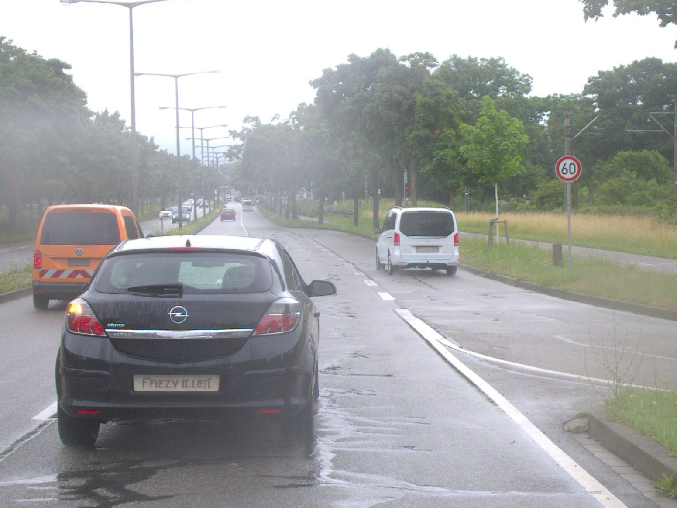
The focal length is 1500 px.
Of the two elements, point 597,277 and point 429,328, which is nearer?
point 429,328

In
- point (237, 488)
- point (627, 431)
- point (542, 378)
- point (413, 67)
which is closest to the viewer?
point (237, 488)

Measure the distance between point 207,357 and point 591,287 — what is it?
23418mm

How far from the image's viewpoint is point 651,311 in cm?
2700

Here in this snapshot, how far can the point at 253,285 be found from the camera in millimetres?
9180

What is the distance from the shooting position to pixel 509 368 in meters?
15.9

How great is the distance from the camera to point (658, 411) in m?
10.3

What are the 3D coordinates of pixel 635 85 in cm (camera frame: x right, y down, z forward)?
(664, -372, 3337)

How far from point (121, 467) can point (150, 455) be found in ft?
0.91

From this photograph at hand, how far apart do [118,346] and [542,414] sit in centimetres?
426

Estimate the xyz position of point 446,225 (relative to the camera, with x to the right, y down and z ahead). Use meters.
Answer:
(2.94, -0.78, 40.50)

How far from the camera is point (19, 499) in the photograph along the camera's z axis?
8254 mm

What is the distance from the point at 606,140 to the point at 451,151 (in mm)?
26900

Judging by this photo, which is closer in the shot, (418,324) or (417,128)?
(418,324)

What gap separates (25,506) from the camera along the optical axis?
335 inches

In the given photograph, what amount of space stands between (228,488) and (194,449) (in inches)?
12.3

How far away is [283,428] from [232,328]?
671 mm

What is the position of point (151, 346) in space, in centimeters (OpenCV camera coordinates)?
(-110, 54, 878)

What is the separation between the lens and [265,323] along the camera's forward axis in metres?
8.87

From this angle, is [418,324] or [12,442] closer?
[12,442]

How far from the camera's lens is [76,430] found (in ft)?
29.1

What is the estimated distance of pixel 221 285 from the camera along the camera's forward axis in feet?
29.3

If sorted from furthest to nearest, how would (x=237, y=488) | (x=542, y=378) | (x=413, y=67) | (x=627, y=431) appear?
1. (x=413, y=67)
2. (x=542, y=378)
3. (x=627, y=431)
4. (x=237, y=488)
